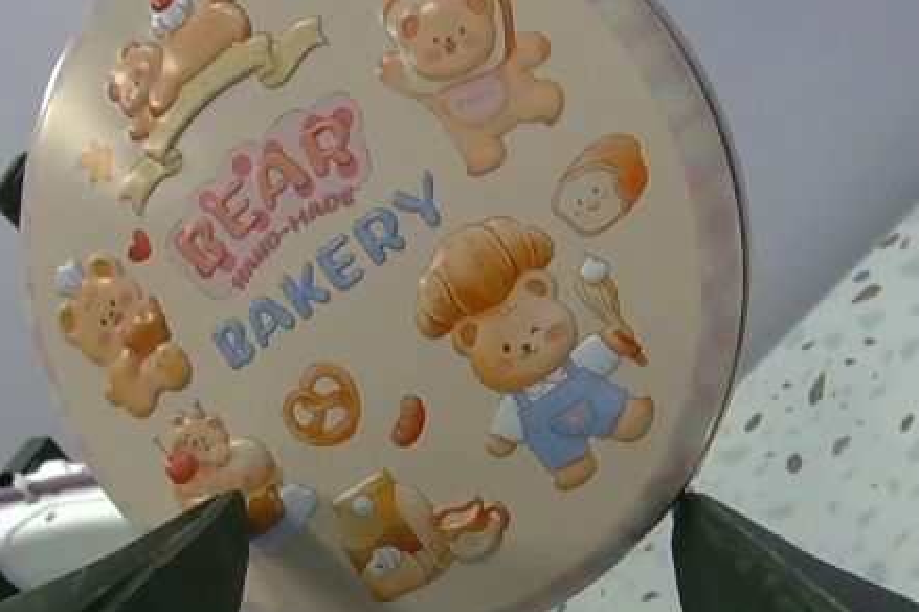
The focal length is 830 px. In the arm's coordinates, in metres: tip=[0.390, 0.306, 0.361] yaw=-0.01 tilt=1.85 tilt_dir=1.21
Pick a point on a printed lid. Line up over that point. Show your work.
Printed lid: at (390, 254)
Spot straight below the gripper: (458, 512)
Error right in the picture ≈ 0.031 m, ignoring height (the point only appears left of the landing spot because of the viewpoint)
Error up in the picture ≈ -0.001 m
Picture right, in the arm's axes = (cos(yaw), sin(yaw)) = (cos(-0.01), sin(-0.01)) = (1.000, -0.010)
Picture up, in the arm's axes = (-sin(yaw), cos(yaw)) = (0.010, 1.000)
Move = error right · picture right + error up · picture up = 0.031 · (1.000, -0.010) + (-0.001) · (0.010, 1.000) = (0.031, -0.001) m
Goal = tip + move = (0.390, 0.306) + (0.031, -0.001) = (0.421, 0.305) m
Distance to move = √(0.031² + (-0.001)²) = 0.031 m
Lined up to begin with (within 0.02 m)? 0.031 ≥ 0.02, so no
